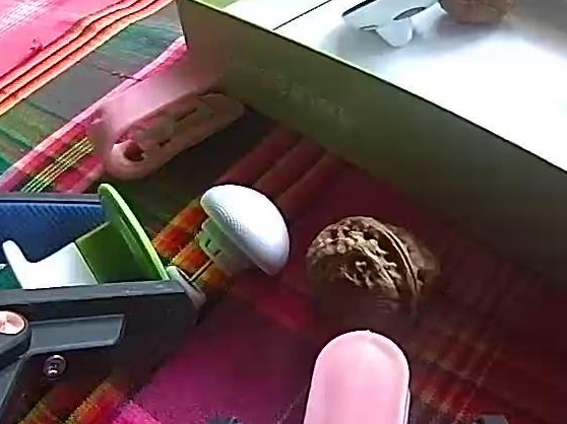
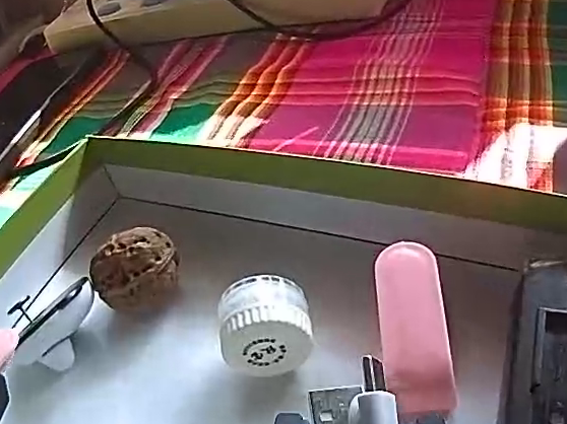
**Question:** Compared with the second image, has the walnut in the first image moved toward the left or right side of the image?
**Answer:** right

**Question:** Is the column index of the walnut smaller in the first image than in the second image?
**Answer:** no

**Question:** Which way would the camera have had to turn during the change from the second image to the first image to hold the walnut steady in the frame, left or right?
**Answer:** right

